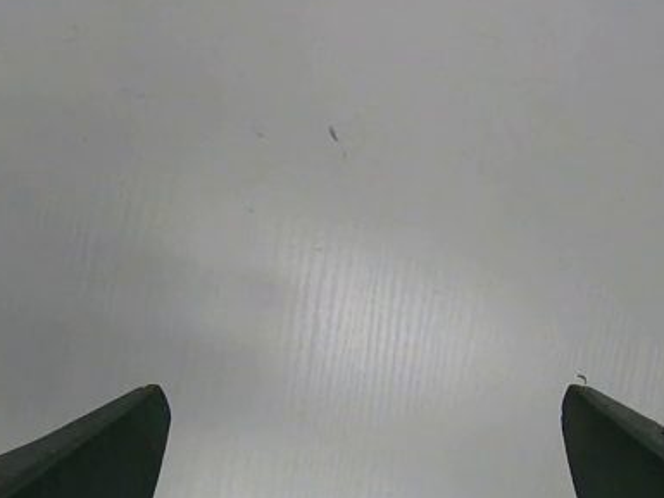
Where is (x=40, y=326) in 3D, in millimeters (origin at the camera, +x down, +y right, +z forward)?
(33, -123, 284)

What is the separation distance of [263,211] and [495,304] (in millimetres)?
123

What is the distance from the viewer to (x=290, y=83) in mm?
310

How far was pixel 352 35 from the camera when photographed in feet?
1.04

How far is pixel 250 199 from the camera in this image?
0.30 meters

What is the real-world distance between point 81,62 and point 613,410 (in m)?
0.25

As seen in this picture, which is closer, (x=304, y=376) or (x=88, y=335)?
(x=88, y=335)

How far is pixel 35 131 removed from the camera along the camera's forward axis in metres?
0.29

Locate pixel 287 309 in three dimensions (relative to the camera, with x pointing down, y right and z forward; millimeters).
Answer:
(28, -22, 308)

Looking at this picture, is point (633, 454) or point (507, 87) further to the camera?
point (507, 87)

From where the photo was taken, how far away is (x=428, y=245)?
1.065 feet

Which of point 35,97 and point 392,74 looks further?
point 392,74

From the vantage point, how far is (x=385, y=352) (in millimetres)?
319

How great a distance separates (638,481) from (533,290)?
24.3 cm

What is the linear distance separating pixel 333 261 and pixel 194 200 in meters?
0.07

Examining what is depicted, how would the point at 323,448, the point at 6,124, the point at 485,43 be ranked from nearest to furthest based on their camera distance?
1. the point at 6,124
2. the point at 323,448
3. the point at 485,43

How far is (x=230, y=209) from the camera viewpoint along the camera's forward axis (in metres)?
0.30

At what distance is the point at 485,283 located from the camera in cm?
33.2

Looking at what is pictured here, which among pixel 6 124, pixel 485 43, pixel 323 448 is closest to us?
pixel 6 124

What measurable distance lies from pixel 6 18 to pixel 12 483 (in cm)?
24.6

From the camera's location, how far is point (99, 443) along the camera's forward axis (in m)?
0.11

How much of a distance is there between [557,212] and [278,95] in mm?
150

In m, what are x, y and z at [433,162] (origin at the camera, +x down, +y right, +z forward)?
(-0.040, 0.047, 0.326)
